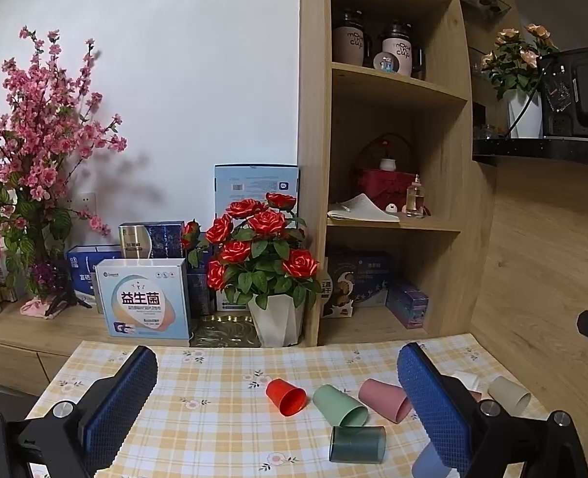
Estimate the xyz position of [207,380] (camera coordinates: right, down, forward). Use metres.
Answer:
(-0.200, 0.326, 0.619)

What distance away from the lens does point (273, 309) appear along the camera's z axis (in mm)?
753

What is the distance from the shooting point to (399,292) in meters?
1.02

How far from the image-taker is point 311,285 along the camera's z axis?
714 millimetres

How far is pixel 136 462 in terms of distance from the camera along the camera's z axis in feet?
1.17

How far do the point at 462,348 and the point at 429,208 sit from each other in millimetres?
466

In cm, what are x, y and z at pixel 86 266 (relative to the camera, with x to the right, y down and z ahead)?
(-76.5, 8.9, 91.0)

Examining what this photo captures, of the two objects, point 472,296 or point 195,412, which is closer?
point 195,412

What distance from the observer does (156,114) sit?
92.8 cm

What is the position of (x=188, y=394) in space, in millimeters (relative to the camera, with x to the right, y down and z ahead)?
(-230, 338, 563)

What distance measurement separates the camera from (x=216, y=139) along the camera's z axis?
0.98 m

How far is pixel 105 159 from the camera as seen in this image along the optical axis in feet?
3.07

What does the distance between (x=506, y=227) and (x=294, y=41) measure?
947 mm

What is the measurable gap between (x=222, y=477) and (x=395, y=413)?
34.0cm

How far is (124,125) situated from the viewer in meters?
0.92

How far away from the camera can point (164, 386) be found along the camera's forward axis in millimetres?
574

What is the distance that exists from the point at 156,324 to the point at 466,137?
1.06 metres

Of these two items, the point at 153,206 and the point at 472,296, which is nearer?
the point at 472,296

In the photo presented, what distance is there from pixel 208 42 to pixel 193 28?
9.3 centimetres

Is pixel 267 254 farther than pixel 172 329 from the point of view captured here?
No

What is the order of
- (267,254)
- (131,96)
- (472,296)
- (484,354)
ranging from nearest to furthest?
(267,254) → (484,354) → (472,296) → (131,96)

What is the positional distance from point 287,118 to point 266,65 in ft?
0.71

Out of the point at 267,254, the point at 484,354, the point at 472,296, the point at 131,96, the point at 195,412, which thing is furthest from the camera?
the point at 131,96
